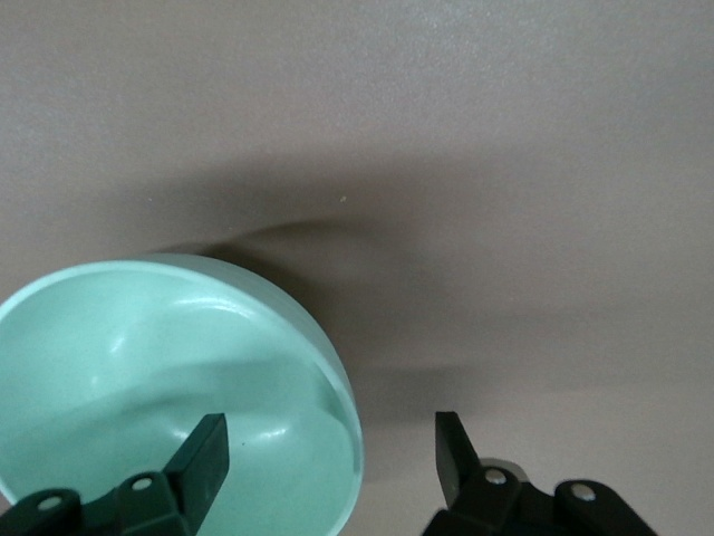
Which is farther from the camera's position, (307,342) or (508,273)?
(508,273)

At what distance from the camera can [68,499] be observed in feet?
0.333

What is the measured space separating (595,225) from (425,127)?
0.074 meters

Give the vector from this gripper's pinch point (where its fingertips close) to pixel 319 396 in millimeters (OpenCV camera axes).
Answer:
(-7, -5, 23)

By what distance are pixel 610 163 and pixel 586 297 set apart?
0.172ft

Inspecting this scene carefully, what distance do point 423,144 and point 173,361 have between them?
0.140 m

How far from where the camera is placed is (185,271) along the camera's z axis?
129 millimetres

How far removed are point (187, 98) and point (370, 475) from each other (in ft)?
0.606

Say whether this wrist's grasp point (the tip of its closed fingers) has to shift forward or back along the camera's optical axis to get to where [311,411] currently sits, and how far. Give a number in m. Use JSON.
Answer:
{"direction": "forward", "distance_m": 0.026}

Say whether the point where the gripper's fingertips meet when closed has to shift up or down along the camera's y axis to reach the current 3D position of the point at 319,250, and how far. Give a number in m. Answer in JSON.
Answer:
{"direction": "up", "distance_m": 0.067}

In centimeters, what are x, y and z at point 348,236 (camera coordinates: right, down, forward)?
(-0.4, -1.3, 17.0)

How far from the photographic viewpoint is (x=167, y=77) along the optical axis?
0.153 meters

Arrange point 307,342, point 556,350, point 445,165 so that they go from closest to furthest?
point 307,342 → point 445,165 → point 556,350

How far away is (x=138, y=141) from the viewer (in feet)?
0.530

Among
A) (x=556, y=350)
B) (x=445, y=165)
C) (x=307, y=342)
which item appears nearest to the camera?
(x=307, y=342)

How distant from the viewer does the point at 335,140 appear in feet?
0.516

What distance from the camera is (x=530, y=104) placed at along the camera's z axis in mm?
149

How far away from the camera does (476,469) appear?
0.371 feet

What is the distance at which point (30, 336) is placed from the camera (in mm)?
150

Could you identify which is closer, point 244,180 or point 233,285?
point 233,285

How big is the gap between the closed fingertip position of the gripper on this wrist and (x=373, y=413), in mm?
39

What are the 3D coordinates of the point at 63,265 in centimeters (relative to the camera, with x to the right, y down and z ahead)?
(-12.6, -0.2, 18.2)

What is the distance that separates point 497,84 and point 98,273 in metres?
0.149

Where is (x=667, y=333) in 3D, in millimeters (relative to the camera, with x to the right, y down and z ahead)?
(126, 26, 175)

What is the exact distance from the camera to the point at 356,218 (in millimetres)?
167

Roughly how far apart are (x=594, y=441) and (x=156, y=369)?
20.1cm
